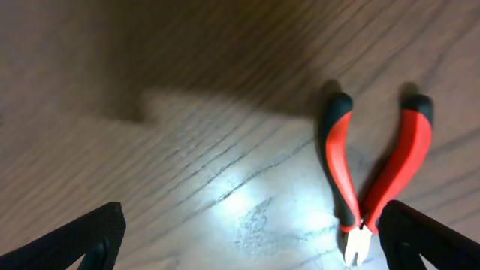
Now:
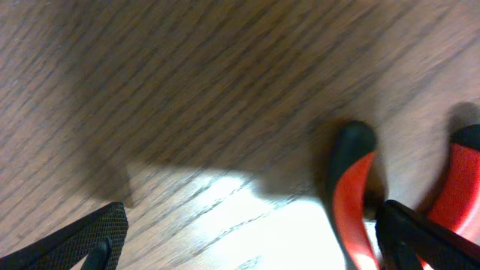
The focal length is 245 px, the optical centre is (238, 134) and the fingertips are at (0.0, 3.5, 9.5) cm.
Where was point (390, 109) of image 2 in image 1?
[361, 86]
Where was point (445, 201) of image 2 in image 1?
[399, 151]
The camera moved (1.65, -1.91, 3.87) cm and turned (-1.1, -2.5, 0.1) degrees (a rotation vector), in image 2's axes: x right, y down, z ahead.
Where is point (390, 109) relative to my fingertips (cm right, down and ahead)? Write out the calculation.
Match in image 1: (361, 86)
Lens distortion: small
Without the rotation = (361, 86) rotated by (1.1, 2.5, -0.1) degrees = (375, 80)
Disparity in y = 80 − 109 = -29 px
Pixels from centre = 80 − 134 = -54 px
Depth = (focal length × move down − pixels from centre × move ahead) / disparity = (245 × (-1.91) − (-54) × 3.87) / (-29) = (-467.95 − (-208.98)) / (-29) = -258.97 / (-29) = 8.9 cm
Right of the camera = (x − centre x) × depth / focal length = (390 − 238) × 8.9 / 245 = 5.5 cm
Down from the camera = (y − centre y) × depth / focal length = (109 − 134) × 8.9 / 245 = -0.9 cm
From the fingertips = (right, down, depth) − fingertips = (5.5, -0.9, 8.9) − (0.0, 3.5, 9.5) = (5.5, -4.4, -0.6) cm
Would closing now pinch that exact spot? no
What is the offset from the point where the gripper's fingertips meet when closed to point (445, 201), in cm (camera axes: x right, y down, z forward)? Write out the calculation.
Match in image 1: (399, 151)
Lens distortion: small
Without the rotation = (399, 151) rotated by (1.1, 2.5, -0.1) degrees = (415, 146)
Disparity in y = 146 − 201 = -55 px
Pixels from centre = 146 − 134 = 12 px
Depth = (focal length × move down − pixels from centre × move ahead) / disparity = (245 × (-1.91) − 12 × 3.87) / (-55) = (-467.95 − 46.44) / (-55) = -514.39 / (-55) = 9.4 cm
Right of the camera = (x − centre x) × depth / focal length = (445 − 238) × 9.4 / 245 = 7.9 cm
Down from the camera = (y − centre y) × depth / focal length = (201 − 134) × 9.4 / 245 = 2.6 cm
From the fingertips = (right, down, depth) − fingertips = (7.9, 2.6, 9.4) − (0.0, 3.5, 9.5) = (7.9, -0.9, -0.1) cm
Would closing now pinch that exact spot? no
